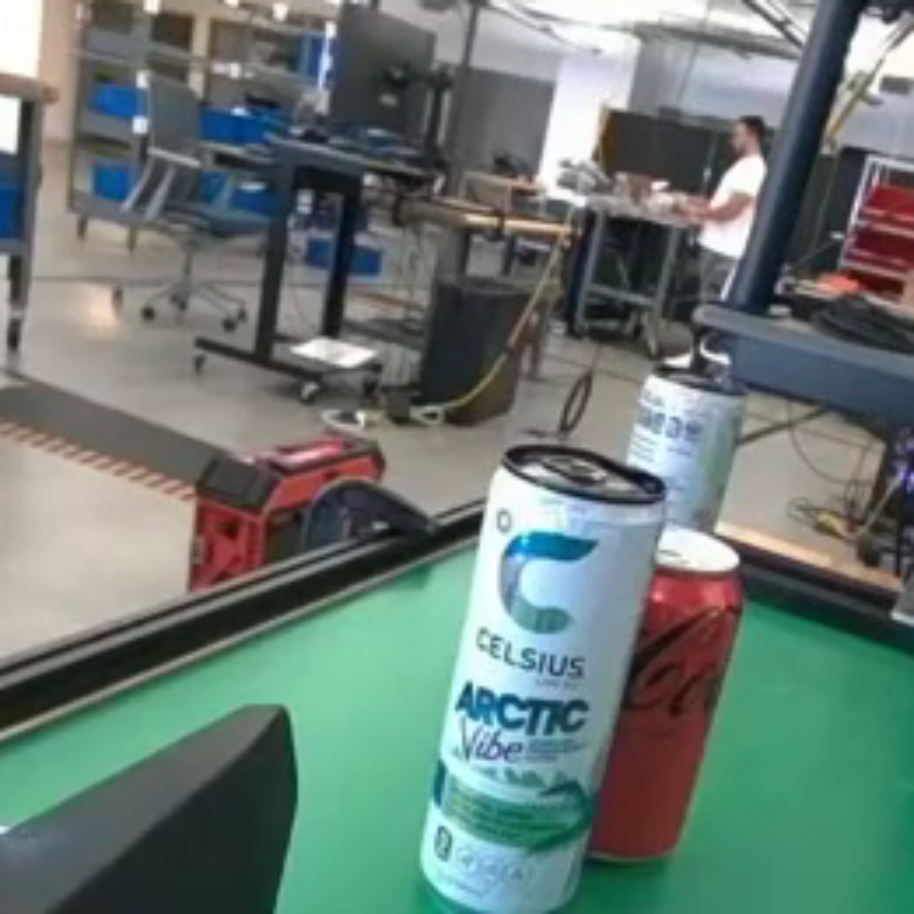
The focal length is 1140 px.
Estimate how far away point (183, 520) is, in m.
2.591
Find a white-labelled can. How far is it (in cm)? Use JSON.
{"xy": [684, 439], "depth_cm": 59.5}
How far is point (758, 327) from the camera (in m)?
1.087
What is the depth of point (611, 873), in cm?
42.2
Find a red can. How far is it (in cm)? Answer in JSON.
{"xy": [691, 618], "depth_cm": 39.9}
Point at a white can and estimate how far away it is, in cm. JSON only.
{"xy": [576, 509], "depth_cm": 33.4}
